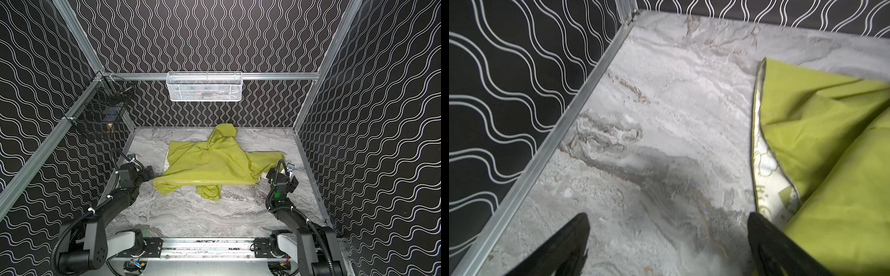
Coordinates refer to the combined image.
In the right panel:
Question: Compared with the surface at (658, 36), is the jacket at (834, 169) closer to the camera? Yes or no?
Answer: yes

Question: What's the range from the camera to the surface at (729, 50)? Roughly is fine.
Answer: 31 centimeters

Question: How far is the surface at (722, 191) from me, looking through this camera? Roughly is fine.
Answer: 20 centimeters

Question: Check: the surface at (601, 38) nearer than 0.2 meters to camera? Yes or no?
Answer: no

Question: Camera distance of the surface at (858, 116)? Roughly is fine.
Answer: 20 centimeters

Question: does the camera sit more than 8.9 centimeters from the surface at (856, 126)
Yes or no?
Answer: yes

